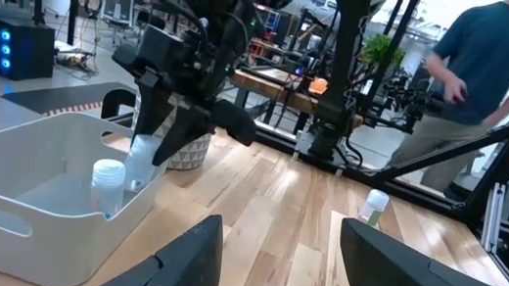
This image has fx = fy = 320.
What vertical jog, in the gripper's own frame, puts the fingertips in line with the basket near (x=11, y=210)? 4.4 centimetres down
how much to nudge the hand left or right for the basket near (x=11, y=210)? 19.1 centimetres left
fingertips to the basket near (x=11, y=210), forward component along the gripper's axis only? about 11.1 centimetres
